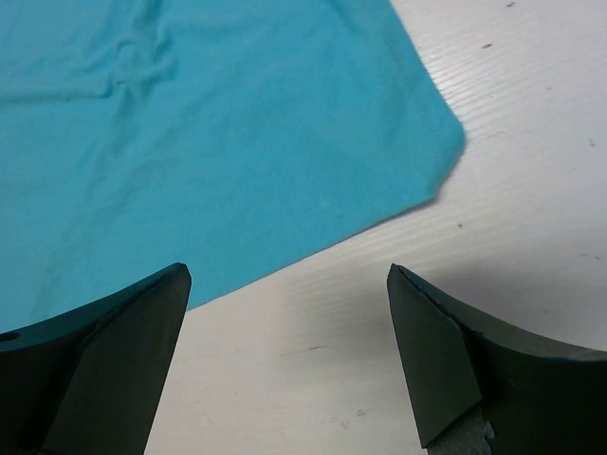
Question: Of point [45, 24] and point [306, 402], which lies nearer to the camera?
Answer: point [306, 402]

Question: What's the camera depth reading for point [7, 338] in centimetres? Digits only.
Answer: 7.3

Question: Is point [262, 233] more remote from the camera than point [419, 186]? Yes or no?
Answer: Yes.

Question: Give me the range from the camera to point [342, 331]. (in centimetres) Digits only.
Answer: 24.4

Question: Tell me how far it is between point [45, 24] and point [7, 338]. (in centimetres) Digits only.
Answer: 33.8

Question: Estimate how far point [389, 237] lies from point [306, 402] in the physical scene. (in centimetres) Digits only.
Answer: 13.0

